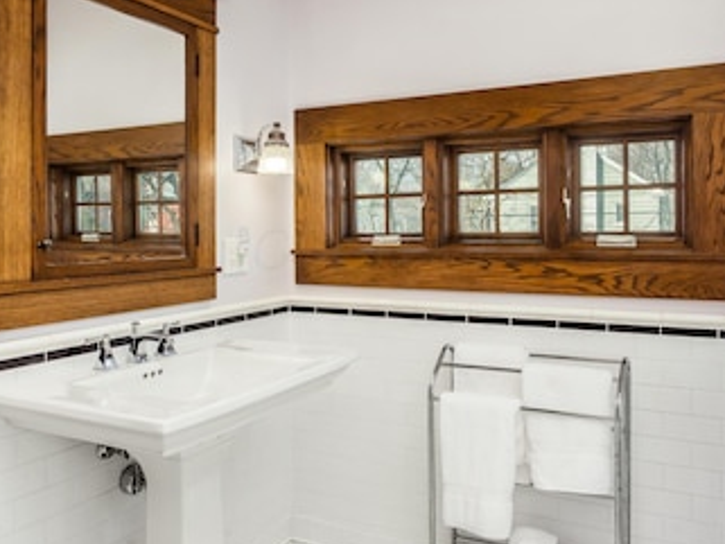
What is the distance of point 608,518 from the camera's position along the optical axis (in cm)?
205

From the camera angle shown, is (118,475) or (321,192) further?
(321,192)

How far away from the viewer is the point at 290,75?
256 centimetres

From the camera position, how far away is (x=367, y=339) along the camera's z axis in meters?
2.43

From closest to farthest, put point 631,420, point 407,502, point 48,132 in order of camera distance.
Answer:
1. point 48,132
2. point 631,420
3. point 407,502

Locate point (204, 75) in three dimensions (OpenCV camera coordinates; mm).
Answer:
(-525, -665, 2141)

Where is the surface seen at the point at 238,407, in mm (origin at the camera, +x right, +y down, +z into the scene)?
(-280, 309, 1488)

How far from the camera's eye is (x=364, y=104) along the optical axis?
2392mm

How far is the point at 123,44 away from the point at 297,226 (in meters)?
0.96

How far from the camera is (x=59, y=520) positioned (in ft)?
5.73

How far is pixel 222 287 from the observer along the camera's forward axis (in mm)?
2258

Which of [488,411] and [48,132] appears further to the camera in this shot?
[488,411]

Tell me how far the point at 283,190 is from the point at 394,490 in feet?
4.05

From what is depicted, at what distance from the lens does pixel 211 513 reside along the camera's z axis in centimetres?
179

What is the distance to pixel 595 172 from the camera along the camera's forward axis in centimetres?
211

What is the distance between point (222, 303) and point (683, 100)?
1.64 m

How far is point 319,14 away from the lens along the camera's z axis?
248 cm

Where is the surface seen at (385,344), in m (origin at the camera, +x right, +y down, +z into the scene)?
(0.09, 0.27, 2.40)

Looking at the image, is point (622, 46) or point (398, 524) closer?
point (622, 46)

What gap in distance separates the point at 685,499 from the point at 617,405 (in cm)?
39

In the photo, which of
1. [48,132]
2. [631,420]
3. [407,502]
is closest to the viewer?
[48,132]

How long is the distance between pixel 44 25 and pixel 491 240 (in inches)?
60.2

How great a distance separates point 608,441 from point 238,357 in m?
1.17
